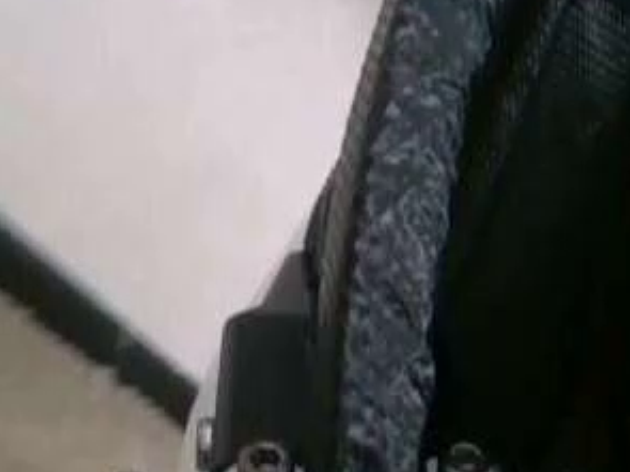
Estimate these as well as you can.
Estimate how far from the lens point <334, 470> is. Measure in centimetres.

About 9.2 centimeters.

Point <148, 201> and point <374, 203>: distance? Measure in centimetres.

About 50.1 centimeters.

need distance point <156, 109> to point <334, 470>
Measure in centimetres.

About 45.9 centimeters.

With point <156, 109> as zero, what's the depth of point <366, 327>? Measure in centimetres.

About -43.0 centimeters.

